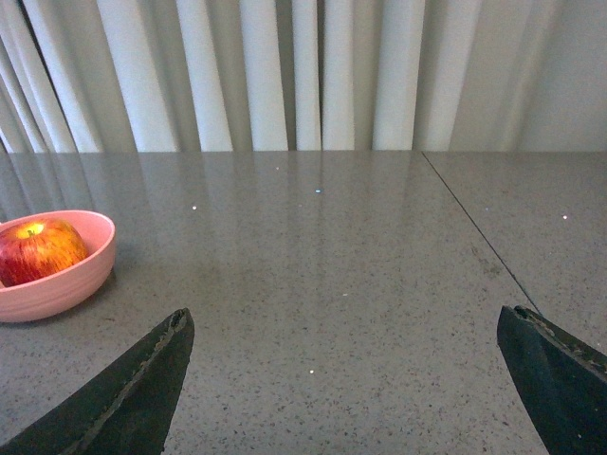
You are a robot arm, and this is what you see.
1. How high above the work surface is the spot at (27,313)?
About 26mm.
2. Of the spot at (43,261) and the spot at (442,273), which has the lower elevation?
The spot at (442,273).
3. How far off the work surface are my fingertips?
About 159mm.
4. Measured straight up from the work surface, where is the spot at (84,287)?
About 29mm.
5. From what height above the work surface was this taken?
About 229mm.
